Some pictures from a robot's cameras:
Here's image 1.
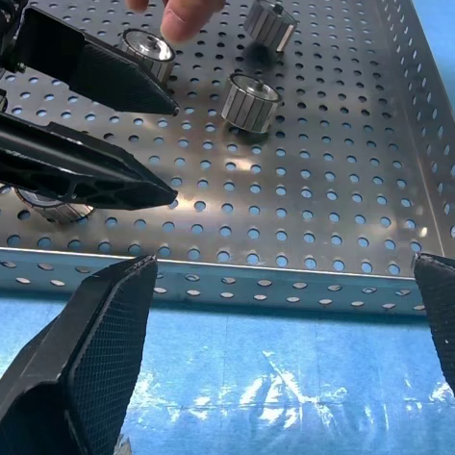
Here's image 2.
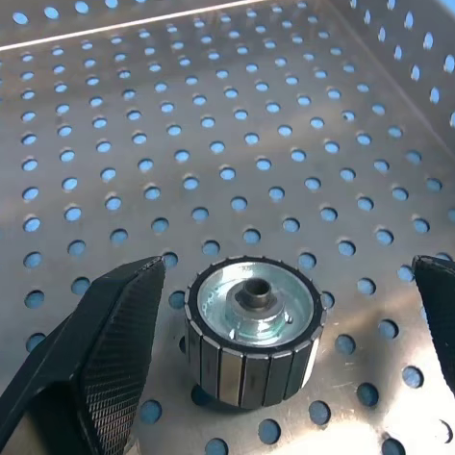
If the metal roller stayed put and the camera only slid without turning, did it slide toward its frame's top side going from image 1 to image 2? yes
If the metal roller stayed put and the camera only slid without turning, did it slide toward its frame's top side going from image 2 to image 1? no
